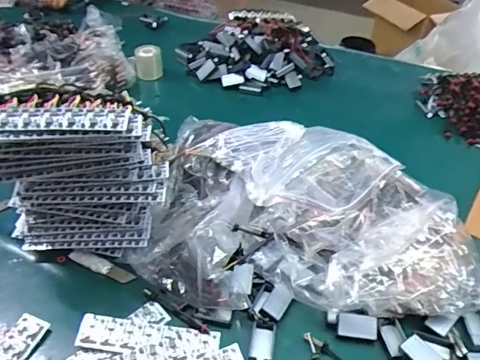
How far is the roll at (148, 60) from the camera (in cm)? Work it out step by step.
Edges: (148, 44), (148, 81)
Actual size ≈ 8.8 cm
Size in pixels = 81 − 44 = 37 px
Focal length ≈ 430 px
Depth = focal length × actual size ÷ size in pixels = 430 × 8.8 ÷ 37 = 102.3 cm
